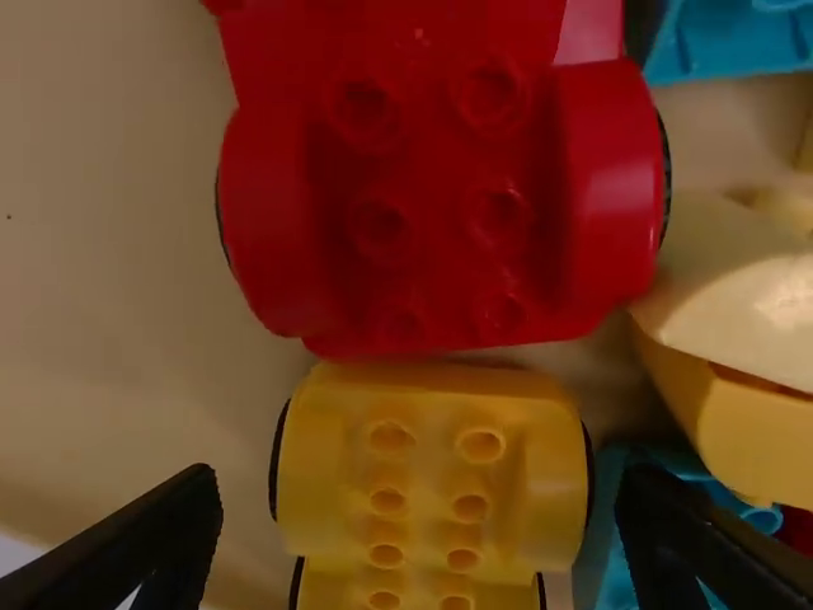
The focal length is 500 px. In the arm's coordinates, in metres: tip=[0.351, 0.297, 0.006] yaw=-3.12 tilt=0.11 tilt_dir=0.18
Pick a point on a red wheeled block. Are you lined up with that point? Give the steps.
Red wheeled block: pixel (437, 210)
Where the gripper would land: (419, 489)
Offset right in the picture ≈ 0.003 m
Offset up in the picture ≈ 0.055 m
Picture right, in the arm's axes = (cos(yaw), sin(yaw)) = (cos(-3.12), sin(-3.12)) = (-1.000, -0.022)
Picture up, in the arm's axes = (-sin(yaw), cos(yaw)) = (0.022, -1.000)
Move = offset right × picture right + offset up × picture up = 0.003 × (-1.000, -0.022) + 0.055 × (0.022, -1.000) = (-0.002, -0.055) m
Goal = tip + move = (0.351, 0.297) + (-0.002, -0.055) = (0.349, 0.242) m
Length of the move = √((-0.002)² + (-0.055)²) = 0.055 m
Lined up (within 0.02 m)? 0.055 ≥ 0.02, so no
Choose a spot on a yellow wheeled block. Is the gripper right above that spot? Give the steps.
Yellow wheeled block: pixel (430, 464)
Where the gripper would land: (419, 489)
Offset right in the picture ≈ 0.002 m
Offset up in the picture ≈ 0.008 m
Picture right, in the arm's axes = (cos(yaw), sin(yaw)) = (cos(-3.12), sin(-3.12)) = (-1.000, -0.022)
Picture up, in the arm's axes = (-sin(yaw), cos(yaw)) = (0.022, -1.000)
Move = offset right × picture right + offset up × picture up = 0.002 × (-1.000, -0.022) + 0.008 × (0.022, -1.000) = (-0.002, -0.008) m
Goal = tip + move = (0.351, 0.297) + (-0.002, -0.008) = (0.349, 0.289) m
Length of the move = √((-0.002)² + (-0.008)²) = 0.008 m
Lined up (within 0.02 m)? 0.008 < 0.02, so yes
